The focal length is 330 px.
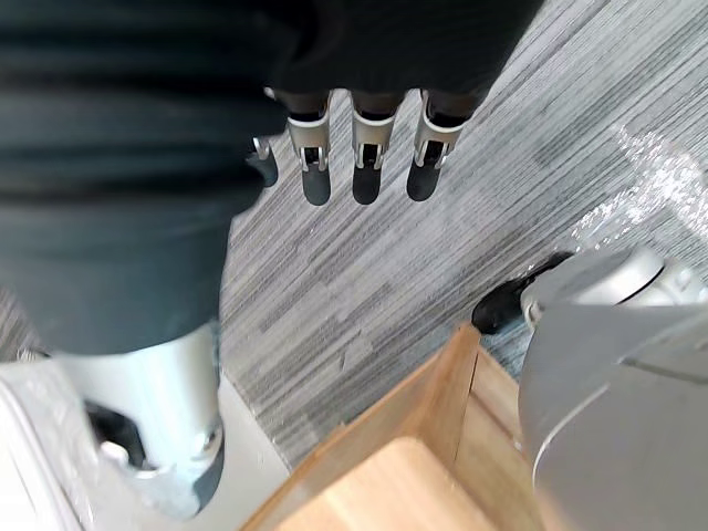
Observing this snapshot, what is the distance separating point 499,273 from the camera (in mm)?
612

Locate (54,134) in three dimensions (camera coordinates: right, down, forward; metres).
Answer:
(-0.037, -0.018, 0.042)

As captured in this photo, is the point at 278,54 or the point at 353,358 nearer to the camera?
the point at 278,54

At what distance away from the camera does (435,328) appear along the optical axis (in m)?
0.665

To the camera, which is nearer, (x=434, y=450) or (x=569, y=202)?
(x=434, y=450)

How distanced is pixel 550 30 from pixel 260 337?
86.3 centimetres

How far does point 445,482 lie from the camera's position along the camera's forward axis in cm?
22.3

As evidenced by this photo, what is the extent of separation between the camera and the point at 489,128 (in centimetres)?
60.0

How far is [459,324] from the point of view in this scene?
0.646 metres

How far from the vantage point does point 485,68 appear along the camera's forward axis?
0.065 m

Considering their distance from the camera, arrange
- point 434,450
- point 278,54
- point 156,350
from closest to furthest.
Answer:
point 278,54, point 156,350, point 434,450

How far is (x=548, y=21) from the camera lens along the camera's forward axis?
556mm

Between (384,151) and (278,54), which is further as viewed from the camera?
(384,151)

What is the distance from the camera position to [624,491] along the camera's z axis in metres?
0.093

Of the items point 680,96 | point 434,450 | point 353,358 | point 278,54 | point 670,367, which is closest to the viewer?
point 278,54

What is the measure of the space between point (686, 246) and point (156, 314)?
72.4cm

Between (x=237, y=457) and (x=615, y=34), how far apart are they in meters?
1.137

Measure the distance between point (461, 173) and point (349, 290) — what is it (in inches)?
12.86

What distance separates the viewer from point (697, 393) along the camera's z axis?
9.6 centimetres

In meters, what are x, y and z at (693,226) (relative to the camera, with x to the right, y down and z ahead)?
(0.538, -0.081, 0.507)

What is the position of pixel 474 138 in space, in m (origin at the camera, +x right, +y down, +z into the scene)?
(0.236, -0.256, 0.611)

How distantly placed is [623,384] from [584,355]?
0.057 m

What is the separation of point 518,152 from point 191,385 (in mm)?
660
